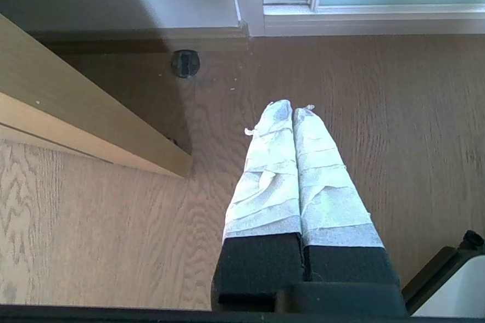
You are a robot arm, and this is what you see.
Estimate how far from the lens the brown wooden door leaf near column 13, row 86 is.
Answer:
approx. 23.3 centimetres
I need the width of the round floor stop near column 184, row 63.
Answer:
approx. 6.4 centimetres
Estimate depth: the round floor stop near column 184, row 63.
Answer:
approx. 76.1 centimetres
